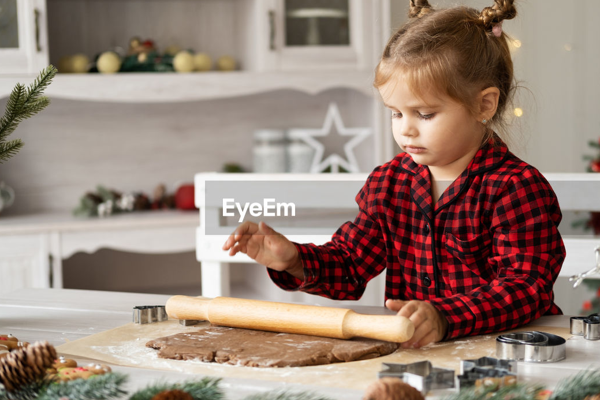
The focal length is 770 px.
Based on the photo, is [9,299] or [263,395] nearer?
[263,395]

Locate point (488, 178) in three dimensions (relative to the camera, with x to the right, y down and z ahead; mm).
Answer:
(280, -32, 1141)

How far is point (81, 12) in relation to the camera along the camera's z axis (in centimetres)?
293

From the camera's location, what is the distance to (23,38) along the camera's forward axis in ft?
8.50

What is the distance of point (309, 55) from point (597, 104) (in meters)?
1.45

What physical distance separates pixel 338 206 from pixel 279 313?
683mm

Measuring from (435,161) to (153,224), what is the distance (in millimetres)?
1659

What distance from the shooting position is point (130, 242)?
2.65m

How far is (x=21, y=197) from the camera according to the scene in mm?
2999

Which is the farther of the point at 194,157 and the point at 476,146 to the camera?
the point at 194,157

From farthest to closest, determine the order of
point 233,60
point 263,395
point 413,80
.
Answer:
point 233,60, point 413,80, point 263,395

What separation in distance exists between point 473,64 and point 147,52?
184 cm

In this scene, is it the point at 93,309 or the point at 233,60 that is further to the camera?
the point at 233,60

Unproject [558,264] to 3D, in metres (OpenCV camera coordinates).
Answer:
(0.36, 0.09, 1.08)

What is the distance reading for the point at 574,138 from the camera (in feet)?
11.4

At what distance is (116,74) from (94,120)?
0.44 meters

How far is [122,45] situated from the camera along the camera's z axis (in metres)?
3.00

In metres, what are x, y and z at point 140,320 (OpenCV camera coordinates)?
(-0.21, 0.16, 1.02)

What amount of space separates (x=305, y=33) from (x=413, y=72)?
1.77 m

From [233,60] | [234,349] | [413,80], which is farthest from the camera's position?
[233,60]

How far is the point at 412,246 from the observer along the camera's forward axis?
49.7 inches

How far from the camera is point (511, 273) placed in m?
1.04

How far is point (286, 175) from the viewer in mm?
1633
